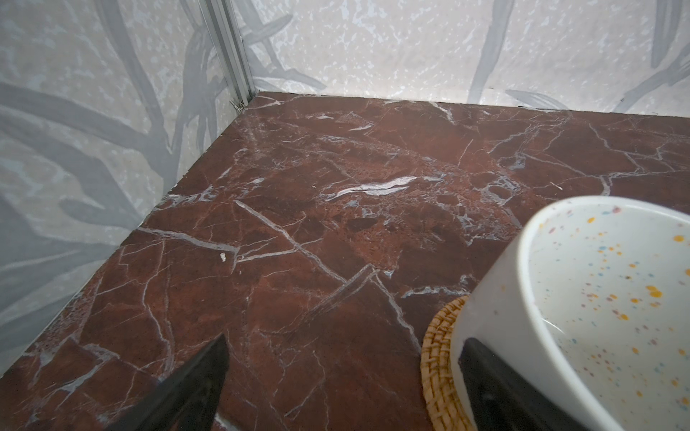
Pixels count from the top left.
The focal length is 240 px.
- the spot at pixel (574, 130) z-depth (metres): 0.304
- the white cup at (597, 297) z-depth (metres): 0.120
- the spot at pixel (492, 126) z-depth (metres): 0.315
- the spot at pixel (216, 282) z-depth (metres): 0.190
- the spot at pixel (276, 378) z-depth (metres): 0.149
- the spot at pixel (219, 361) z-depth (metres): 0.089
